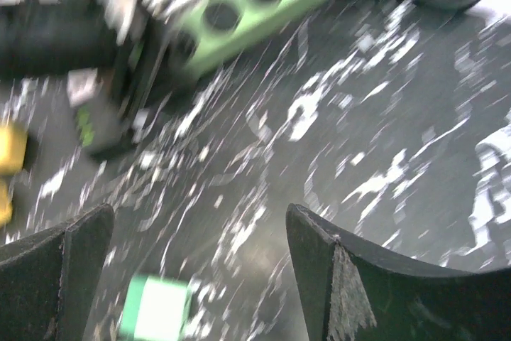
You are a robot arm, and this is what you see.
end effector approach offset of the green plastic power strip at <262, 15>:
0.20 metres
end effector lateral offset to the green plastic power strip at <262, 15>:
right 0.05 metres
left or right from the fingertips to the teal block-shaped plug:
left
